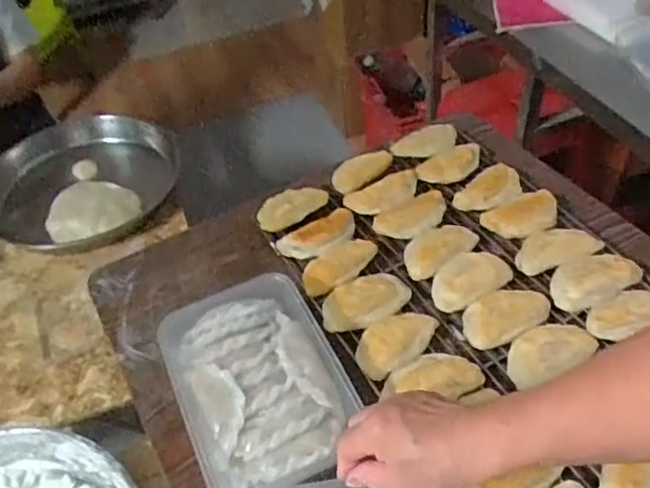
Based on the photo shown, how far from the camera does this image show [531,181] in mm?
800

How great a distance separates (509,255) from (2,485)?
65.6 cm

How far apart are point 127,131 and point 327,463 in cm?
96.8

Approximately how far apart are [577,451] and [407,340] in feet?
0.81

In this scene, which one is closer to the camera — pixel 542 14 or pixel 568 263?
pixel 568 263

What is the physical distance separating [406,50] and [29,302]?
1.14 meters

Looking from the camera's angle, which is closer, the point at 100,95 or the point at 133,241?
the point at 133,241

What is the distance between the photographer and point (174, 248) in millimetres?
763

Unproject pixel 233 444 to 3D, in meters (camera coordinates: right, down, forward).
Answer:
(-0.080, 0.176, 0.544)

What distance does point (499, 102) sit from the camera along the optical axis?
1.38 metres

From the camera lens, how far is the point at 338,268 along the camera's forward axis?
0.70 metres

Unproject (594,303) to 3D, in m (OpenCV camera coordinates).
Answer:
(0.283, 0.063, 0.651)

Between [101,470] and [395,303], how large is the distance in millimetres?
398

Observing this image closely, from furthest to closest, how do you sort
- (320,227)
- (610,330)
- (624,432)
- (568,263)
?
(320,227) > (568,263) > (610,330) > (624,432)

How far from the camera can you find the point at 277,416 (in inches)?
21.50

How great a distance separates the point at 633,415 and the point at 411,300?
32.6cm

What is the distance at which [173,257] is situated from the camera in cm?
76.3

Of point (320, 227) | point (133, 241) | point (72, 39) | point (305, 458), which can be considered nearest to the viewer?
point (305, 458)

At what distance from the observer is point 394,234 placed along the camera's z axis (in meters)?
0.74

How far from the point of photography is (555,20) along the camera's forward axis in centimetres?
103.2

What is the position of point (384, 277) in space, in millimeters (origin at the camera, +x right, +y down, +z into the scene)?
(65, 37, 683)

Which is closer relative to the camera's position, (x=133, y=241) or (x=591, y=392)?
(x=591, y=392)

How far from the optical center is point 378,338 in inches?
25.12
